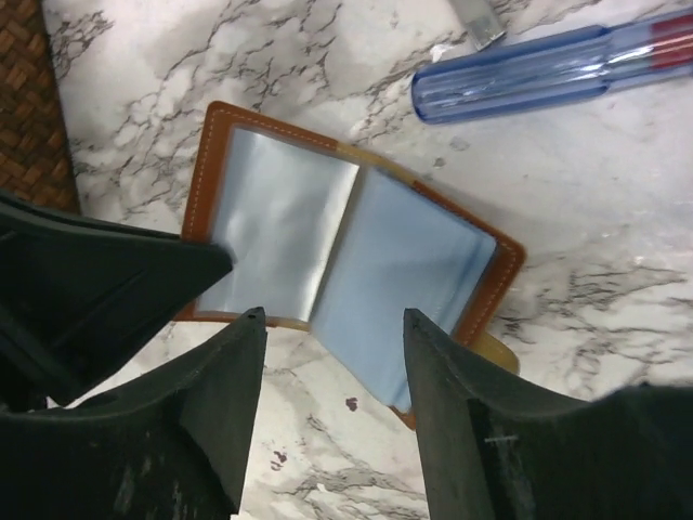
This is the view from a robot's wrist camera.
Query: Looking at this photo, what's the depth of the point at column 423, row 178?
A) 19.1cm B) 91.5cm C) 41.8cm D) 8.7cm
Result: A)
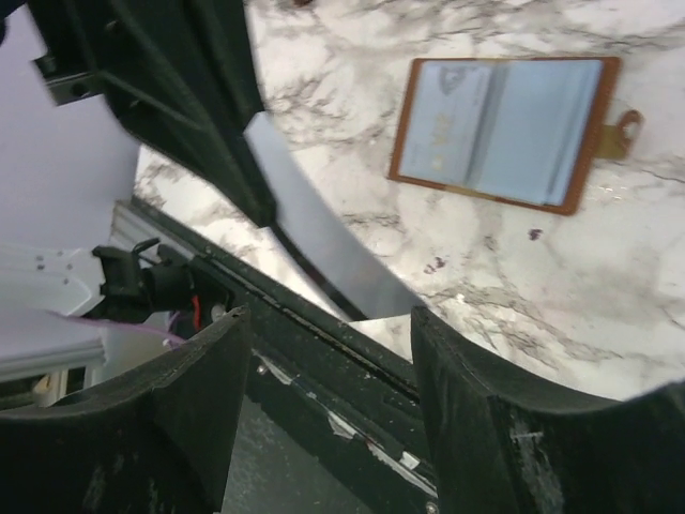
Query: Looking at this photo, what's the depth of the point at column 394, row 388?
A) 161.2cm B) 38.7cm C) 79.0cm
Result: B)
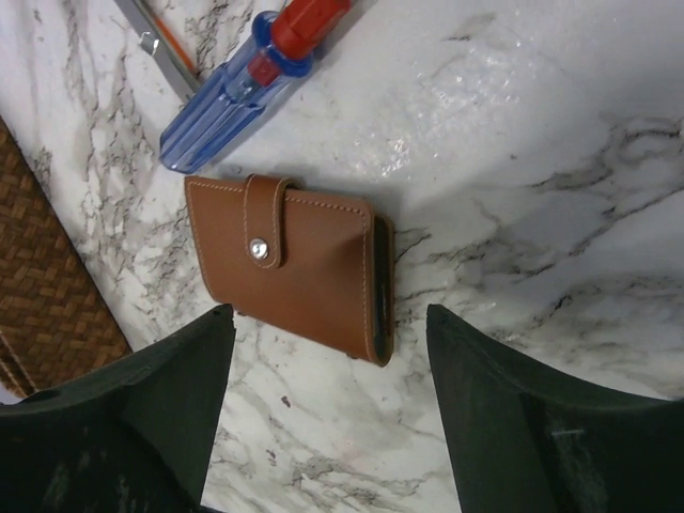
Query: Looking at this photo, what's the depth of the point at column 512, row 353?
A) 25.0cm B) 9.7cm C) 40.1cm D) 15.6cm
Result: B)
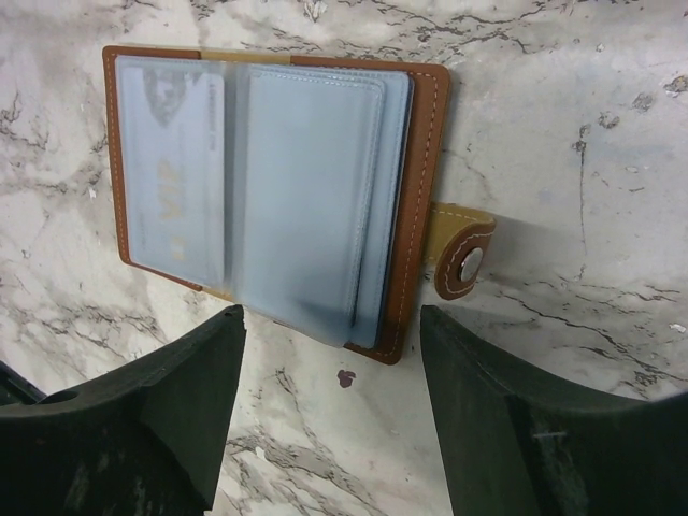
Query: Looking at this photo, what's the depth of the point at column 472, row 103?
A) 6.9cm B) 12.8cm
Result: B)
